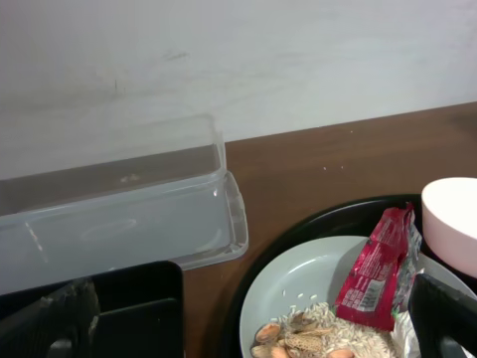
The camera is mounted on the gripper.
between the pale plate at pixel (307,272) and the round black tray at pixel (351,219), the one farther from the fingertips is the round black tray.
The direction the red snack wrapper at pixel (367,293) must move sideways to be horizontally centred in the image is left.
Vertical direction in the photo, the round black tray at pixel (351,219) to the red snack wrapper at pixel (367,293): down.
